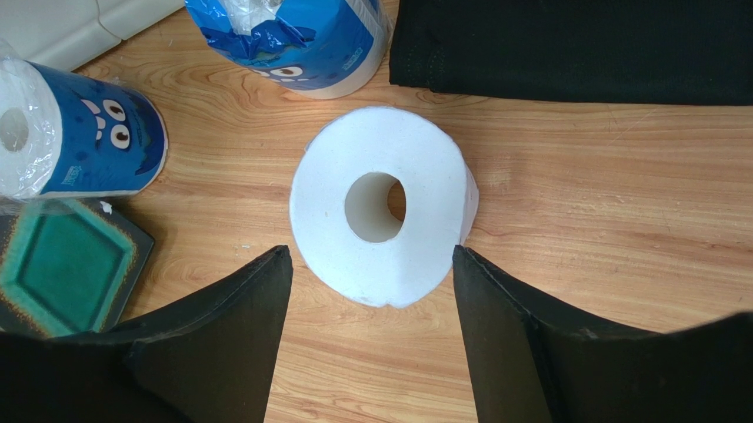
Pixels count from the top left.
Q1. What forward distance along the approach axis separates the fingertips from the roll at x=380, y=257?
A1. 34 mm

